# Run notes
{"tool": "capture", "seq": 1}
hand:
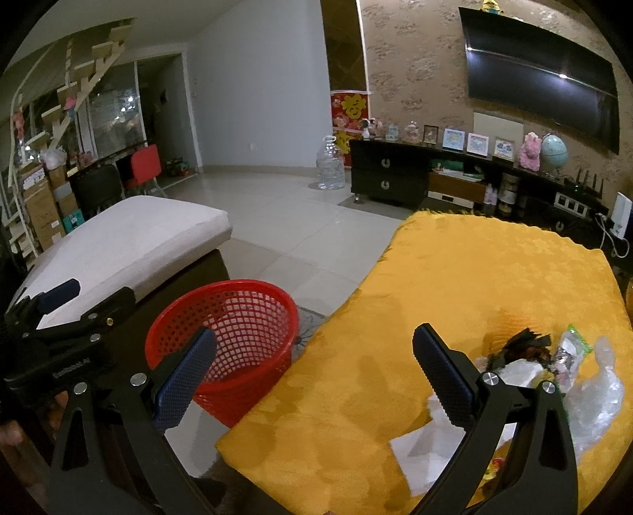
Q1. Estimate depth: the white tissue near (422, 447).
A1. It's 0.14 meters away.

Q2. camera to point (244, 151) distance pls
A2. That's 2.67 meters.

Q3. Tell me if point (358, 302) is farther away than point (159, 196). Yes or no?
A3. No.

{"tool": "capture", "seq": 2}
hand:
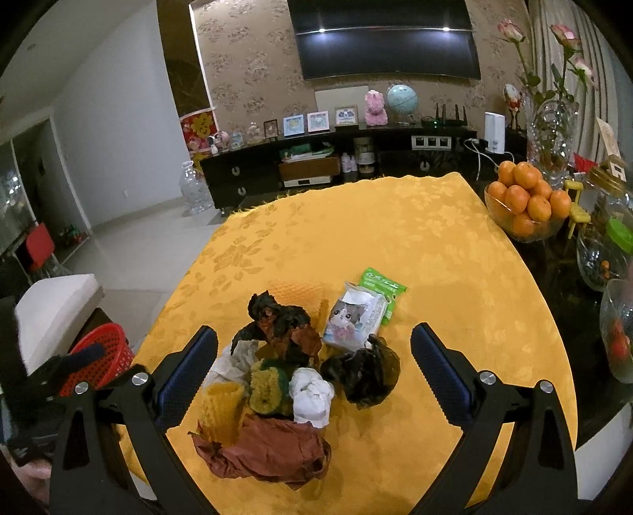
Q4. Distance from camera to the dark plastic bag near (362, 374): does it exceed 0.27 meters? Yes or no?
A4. No.

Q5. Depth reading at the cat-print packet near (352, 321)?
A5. Roughly 0.25 meters from the viewpoint.

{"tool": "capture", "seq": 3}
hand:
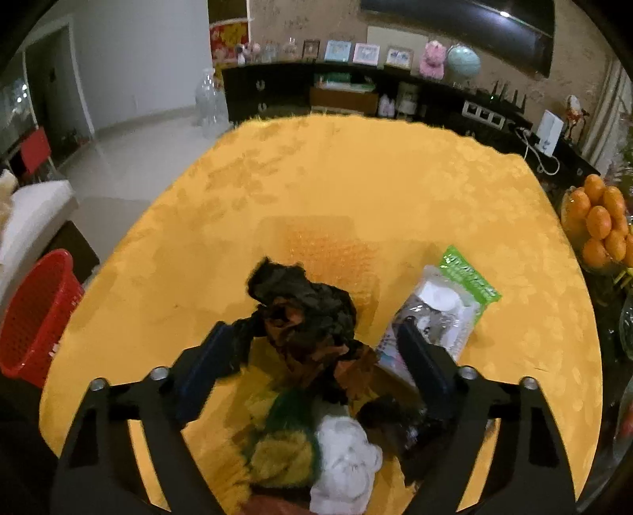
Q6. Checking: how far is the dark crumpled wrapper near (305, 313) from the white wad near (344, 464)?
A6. Somewhere around 0.08 meters.

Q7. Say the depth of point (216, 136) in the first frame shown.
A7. Looks like 2.81 meters.

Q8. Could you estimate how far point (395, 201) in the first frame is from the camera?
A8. Roughly 1.54 meters.

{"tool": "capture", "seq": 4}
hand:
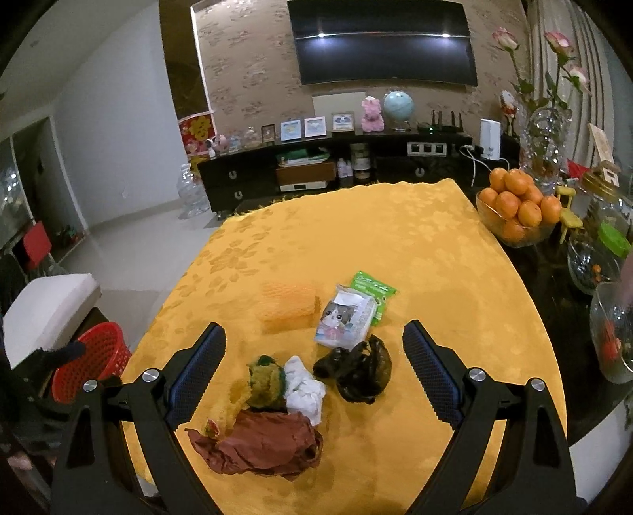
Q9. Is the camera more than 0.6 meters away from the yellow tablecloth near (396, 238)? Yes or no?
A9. No.

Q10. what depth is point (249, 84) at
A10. The depth is 1.41 meters.

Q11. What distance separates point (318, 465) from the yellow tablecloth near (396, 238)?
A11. ~0.38 meters

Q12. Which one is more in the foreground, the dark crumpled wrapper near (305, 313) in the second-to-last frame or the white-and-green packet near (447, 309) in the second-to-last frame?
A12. It's the dark crumpled wrapper.

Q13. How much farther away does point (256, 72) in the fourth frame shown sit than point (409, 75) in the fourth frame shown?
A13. It's 0.18 meters deeper.

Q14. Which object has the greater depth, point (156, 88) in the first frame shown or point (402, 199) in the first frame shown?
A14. Point (156, 88) in the first frame shown is the farther one.

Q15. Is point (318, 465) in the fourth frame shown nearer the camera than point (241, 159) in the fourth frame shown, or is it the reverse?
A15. Point (318, 465) in the fourth frame shown is closer to the camera.

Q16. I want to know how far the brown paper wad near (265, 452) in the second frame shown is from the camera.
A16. Approximately 0.13 meters.

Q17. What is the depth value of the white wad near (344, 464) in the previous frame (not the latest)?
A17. It's roughly 0.09 meters from the lens.

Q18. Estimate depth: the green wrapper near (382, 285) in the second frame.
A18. It's about 0.28 meters away.

